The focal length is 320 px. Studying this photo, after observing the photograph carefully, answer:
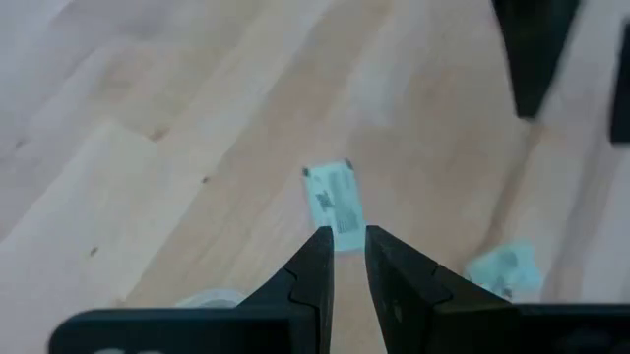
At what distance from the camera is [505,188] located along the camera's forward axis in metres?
0.23

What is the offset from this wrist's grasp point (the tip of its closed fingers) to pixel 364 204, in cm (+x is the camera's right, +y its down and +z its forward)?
(2.3, -0.3, 11.3)

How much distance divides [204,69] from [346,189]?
0.479ft

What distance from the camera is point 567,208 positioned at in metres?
0.23

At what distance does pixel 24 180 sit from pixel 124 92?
90 millimetres

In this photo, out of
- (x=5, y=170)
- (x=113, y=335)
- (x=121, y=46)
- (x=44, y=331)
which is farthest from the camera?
(x=121, y=46)

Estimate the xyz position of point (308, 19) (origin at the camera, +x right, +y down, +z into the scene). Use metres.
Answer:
(-0.007, -0.135, 0.265)

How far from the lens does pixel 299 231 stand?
0.708 ft

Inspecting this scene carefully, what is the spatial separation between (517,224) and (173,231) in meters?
0.24

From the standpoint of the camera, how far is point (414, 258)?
0.259 ft

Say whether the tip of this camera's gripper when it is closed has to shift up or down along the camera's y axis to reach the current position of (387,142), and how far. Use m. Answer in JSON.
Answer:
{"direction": "up", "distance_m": 0.047}

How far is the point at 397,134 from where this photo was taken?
23.8 cm

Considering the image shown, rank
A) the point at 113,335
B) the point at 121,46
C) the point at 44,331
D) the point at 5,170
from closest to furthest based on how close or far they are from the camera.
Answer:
the point at 113,335, the point at 44,331, the point at 5,170, the point at 121,46

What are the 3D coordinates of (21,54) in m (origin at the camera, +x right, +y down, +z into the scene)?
(-0.232, -0.099, 0.248)

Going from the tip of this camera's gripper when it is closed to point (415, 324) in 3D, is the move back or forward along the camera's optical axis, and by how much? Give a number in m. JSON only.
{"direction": "back", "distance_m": 0.044}

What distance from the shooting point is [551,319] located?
1.37 inches

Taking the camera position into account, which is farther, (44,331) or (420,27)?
(420,27)

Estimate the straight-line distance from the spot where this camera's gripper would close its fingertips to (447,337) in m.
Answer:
0.06

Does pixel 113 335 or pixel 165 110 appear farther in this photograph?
pixel 165 110

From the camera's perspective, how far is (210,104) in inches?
9.46

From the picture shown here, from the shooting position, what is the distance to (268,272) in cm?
20.8

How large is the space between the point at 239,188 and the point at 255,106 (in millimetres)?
64

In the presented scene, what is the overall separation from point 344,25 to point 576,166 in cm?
21.1

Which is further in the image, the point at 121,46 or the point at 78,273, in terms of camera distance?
the point at 121,46

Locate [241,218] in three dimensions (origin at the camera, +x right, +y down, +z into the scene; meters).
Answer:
(-0.052, 0.026, 0.217)

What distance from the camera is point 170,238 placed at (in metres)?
0.21

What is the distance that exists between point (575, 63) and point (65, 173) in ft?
1.32
